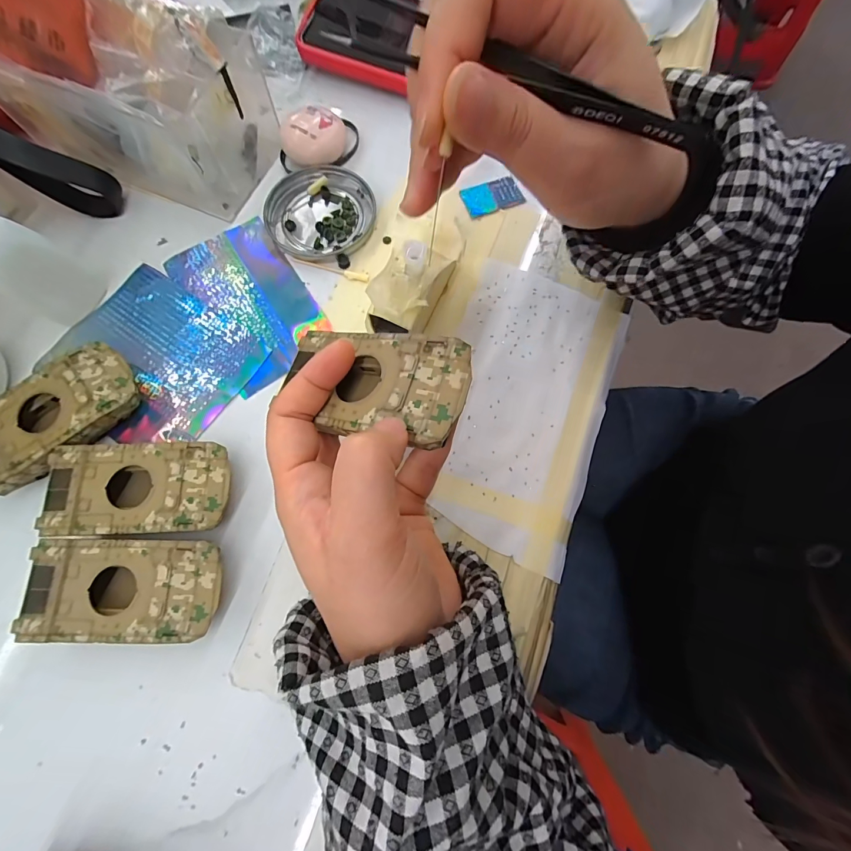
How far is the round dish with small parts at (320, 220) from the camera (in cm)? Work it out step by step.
Edges: (262, 214), (376, 214)
Actual size: about 8.5 cm
Apparent size = 376 - 262 = 114 px
Focal length: about 390 px
Distance = focal length * actual size / apparent size = 390 * 8.5 / 114 = 29.1 cm
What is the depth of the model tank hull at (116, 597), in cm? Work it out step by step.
Edges: (25, 591), (221, 591)
Actual size: about 10.8 cm
Apparent size = 221 - 25 = 196 px
Distance = focal length * actual size / apparent size = 390 * 10.8 / 196 = 21.5 cm
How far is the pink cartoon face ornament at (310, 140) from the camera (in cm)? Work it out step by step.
Edges: (280, 136), (348, 136)
Actual size: about 5.1 cm
Apparent size = 348 - 280 = 68 px
Distance = focal length * actual size / apparent size = 390 * 5.1 / 68 = 29.2 cm
